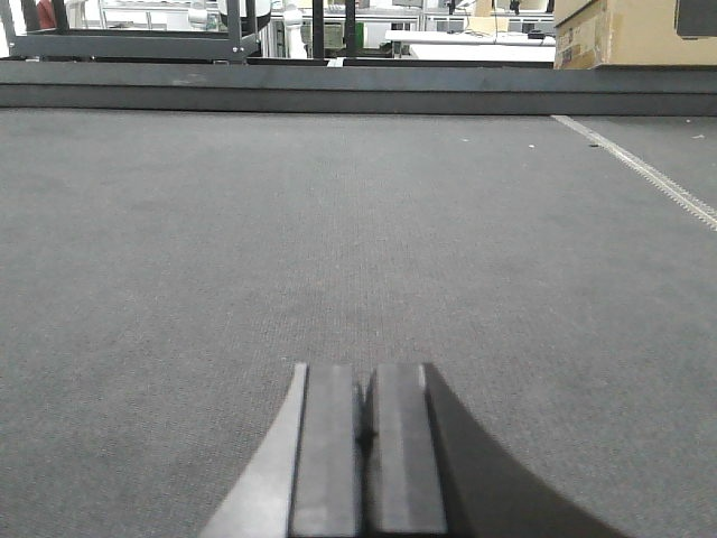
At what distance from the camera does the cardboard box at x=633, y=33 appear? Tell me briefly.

Somewhere near 86.3 cm.

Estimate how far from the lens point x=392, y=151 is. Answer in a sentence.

The depth is 75.8 cm.

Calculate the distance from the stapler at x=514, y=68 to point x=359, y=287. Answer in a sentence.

No stapler in view, so I can't say.

